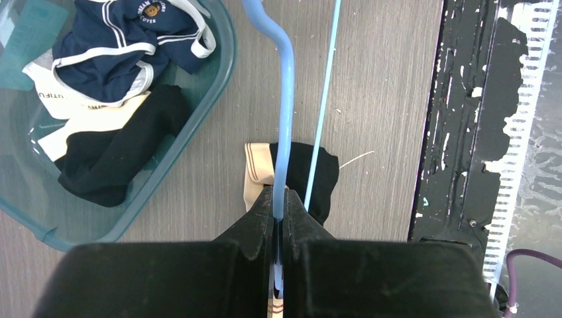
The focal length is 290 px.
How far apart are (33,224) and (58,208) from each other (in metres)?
0.037

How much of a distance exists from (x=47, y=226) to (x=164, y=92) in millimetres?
232

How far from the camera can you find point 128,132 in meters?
0.329

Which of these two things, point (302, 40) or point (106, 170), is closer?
point (106, 170)

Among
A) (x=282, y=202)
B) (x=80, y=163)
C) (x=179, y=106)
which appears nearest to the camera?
(x=282, y=202)

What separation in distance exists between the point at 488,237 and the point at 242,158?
0.356m

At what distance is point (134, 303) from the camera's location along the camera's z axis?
0.098 ft

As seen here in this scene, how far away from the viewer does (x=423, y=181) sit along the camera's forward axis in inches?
15.31

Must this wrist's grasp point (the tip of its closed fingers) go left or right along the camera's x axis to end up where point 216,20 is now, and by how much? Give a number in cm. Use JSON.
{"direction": "left", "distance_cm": 6.5}

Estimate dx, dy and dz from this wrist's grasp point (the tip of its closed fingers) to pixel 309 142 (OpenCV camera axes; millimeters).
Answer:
(41, -43, 244)

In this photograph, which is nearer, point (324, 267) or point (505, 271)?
point (324, 267)

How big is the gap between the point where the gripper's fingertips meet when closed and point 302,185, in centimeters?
22.9

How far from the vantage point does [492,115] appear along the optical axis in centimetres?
36.5

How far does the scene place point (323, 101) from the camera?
14.94 inches

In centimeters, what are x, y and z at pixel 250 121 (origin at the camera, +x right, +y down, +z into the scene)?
(-4.1, -5.4, 39.5)

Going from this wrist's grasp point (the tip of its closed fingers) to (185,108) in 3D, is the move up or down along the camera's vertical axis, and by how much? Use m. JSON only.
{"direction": "up", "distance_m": 0.079}

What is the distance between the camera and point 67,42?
33.0 cm

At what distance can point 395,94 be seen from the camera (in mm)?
374

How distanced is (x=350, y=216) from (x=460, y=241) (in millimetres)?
154

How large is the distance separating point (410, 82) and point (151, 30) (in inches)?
13.04

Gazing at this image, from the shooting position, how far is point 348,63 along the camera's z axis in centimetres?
37.2

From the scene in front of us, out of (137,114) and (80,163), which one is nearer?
(137,114)

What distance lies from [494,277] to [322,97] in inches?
13.86

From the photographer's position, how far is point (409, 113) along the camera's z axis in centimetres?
37.6

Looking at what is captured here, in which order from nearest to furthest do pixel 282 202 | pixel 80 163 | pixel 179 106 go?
pixel 282 202
pixel 179 106
pixel 80 163

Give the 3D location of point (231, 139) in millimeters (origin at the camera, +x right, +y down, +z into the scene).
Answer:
(-69, -30, 401)

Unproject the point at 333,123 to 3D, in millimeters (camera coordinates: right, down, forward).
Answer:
(71, -50, 387)
